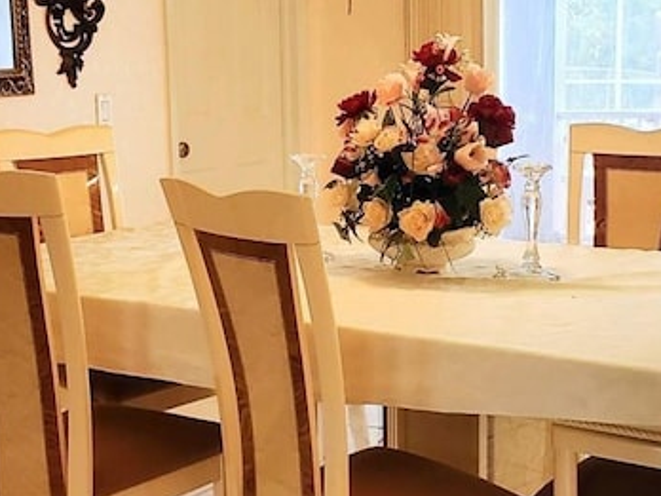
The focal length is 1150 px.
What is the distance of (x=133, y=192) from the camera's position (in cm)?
422

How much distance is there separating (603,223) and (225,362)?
5.06ft

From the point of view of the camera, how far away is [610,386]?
186cm

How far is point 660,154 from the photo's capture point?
3109 millimetres

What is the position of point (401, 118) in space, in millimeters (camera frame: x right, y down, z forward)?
(149, -271, 2390)

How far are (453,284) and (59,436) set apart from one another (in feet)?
2.82

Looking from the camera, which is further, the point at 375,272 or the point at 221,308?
the point at 375,272

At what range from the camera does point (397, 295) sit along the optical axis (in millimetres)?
2344

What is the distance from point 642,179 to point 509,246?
1.67 ft

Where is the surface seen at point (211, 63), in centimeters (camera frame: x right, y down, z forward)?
(-47, -74, 459)

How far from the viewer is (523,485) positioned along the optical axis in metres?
2.48

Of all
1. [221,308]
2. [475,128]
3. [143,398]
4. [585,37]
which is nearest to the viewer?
[221,308]

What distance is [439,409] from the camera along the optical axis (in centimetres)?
203

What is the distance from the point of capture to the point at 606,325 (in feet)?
6.88

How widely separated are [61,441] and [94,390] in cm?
57

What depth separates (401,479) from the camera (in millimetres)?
2203

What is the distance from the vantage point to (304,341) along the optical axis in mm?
1902

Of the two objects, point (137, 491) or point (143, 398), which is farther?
point (143, 398)

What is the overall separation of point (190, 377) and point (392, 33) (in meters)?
2.93

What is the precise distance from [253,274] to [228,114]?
2.88 metres

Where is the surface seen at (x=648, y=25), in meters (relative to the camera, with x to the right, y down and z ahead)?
(1.26, -0.88, 4.44)

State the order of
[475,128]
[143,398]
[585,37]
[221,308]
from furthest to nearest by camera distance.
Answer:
1. [585,37]
2. [143,398]
3. [475,128]
4. [221,308]

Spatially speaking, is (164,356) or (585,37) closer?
(164,356)
